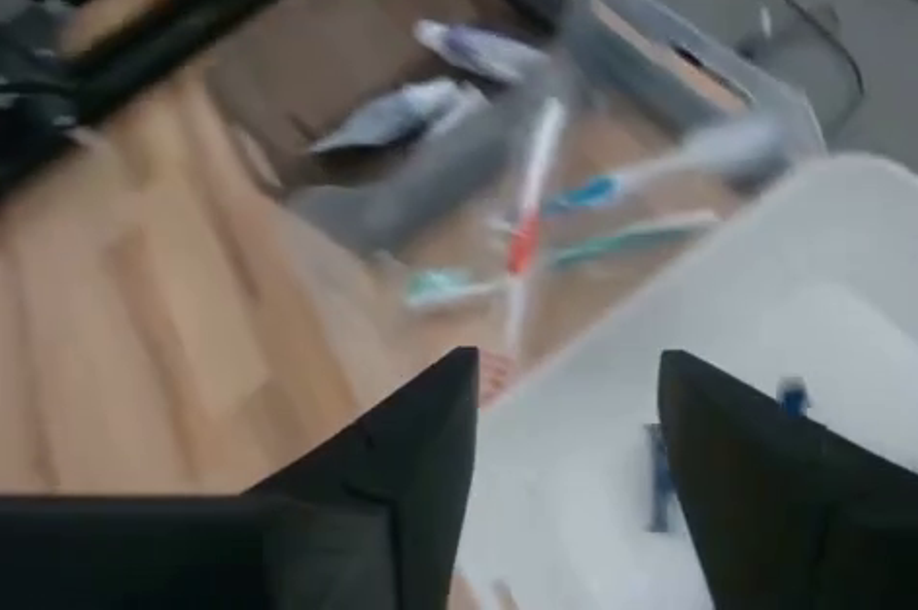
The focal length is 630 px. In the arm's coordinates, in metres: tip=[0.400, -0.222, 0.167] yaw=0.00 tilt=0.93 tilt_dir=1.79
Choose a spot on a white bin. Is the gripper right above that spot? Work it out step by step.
White bin: pixel (878, 300)
Going straight down, the gripper lands at: (665, 518)
Gap right in the picture ≈ 0.097 m
Gap up in the picture ≈ 0.082 m
Picture right, in the arm's axes = (cos(yaw), sin(yaw)) = (cos(0.00), sin(0.00)) = (1.000, 0.000)
Picture up, in the arm's axes = (-sin(yaw), cos(yaw)) = (0.000, 1.000)
Move = gap right × picture right + gap up × picture up = 0.097 × (1.000, 0.000) + 0.082 × (0.000, 1.000) = (0.097, 0.082) m
Target = tip + move = (0.400, -0.222) + (0.097, 0.082) = (0.497, -0.140) m
Distance to move = √(0.097² + 0.082²) = 0.127 m
Lined up (within 0.02 m)? 0.127 ≥ 0.02, so no
